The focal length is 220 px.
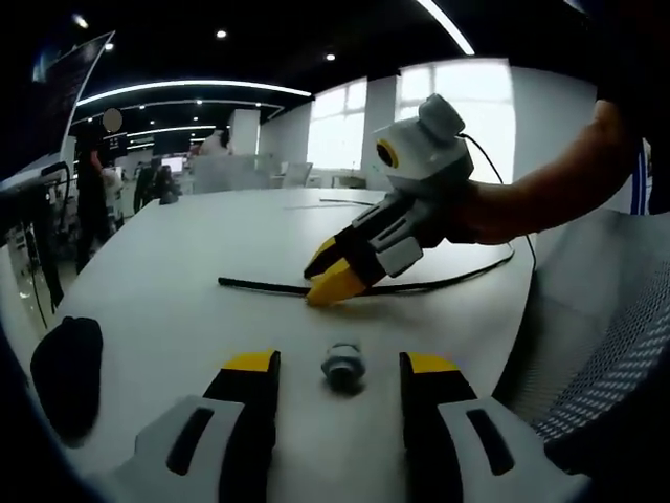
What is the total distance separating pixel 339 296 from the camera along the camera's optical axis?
184 millimetres

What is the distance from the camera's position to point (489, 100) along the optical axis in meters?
1.675

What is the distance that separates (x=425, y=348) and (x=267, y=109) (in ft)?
23.572

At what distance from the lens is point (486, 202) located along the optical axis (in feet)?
0.527

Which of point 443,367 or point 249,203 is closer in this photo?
point 443,367

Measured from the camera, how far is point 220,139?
239.2 cm

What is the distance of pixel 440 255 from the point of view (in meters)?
0.340

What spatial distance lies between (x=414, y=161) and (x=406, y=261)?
0.253 feet

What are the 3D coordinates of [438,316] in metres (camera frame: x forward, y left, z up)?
(0.182, -0.090, -0.058)

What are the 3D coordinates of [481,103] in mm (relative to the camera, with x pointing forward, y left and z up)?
(1776, -1690, 1785)

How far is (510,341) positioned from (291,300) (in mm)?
207

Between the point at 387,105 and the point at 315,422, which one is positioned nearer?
the point at 315,422

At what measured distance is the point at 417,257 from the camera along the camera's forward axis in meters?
0.168

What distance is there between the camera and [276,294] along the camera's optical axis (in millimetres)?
197

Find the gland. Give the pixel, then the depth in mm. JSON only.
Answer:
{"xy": [343, 365], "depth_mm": 102}

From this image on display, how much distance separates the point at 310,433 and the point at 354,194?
113.6 cm

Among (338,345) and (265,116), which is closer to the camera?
(338,345)

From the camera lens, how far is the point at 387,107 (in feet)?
9.325
